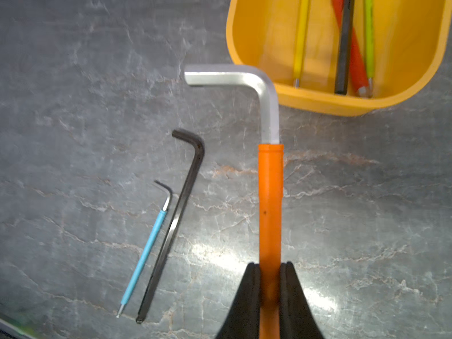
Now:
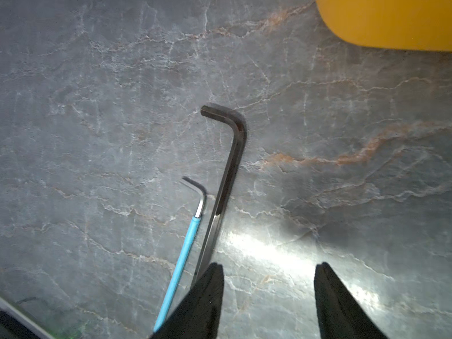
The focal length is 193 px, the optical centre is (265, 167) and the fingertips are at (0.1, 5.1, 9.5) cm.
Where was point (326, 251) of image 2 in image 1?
[254, 232]
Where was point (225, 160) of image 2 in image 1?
[188, 169]
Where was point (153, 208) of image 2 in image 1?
[128, 204]
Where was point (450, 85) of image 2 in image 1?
[325, 130]
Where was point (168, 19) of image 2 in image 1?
[150, 65]
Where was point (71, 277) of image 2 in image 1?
[41, 266]
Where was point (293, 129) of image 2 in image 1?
[236, 150]
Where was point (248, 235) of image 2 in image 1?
[201, 223]
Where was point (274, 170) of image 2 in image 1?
[222, 177]
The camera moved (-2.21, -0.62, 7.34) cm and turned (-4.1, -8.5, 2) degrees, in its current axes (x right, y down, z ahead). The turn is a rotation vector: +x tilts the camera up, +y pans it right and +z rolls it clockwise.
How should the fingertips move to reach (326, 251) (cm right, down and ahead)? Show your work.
In image 1: (254, 232)
Lens distortion: small
Corrected for the turn = (254, 232) rotated by (4.1, 8.5, -2) degrees = (285, 217)
Shift in x = 285 − 326 = -41 px
Pixels from centre = 285 − 265 = 20 px
Depth = (focal length × move right − pixels from centre × move ahead) ÷ shift = (193 × (-2.21) − 20 × 7.34) ÷ (-41) = (-426.53 − 146.8) ÷ (-41) = -573.33 ÷ (-41) = 14.0 cm
Right of the camera ≈ 4.4 cm
Down from the camera ≈ 5.7 cm
From the fingertips = (right, down, depth) − fingertips = (4.4, 5.7, 14.0) − (0.1, 5.1, 9.5) = (4.3, 0.6, 4.5) cm
Would the fingertips close on that exact spot? no
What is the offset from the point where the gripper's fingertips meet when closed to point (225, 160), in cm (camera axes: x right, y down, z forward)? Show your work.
In image 1: (188, 169)
Lens distortion: small
Corrected for the turn = (188, 169) rotated by (4.1, 8.5, -2) degrees = (219, 157)
Shift in x = 219 − 225 = -6 px, too small to triangulate
Depth ≈ 15.7 cm
Right of the camera = (x − centre x) × depth ÷ focal length = (225 − 265) × 15.7 ÷ 193 = -3.3 cm
Down from the camera = (y − centre y) × depth ÷ focal length = (160 − 167) × 15.7 ÷ 193 = -0.6 cm
From the fingertips = (right, down, depth) − fingertips = (-3.3, -0.6, 15.7) − (0.1, 5.1, 9.5) = (-3.4, -5.7, 6.2) cm
Would the fingertips close on that exact spot? no
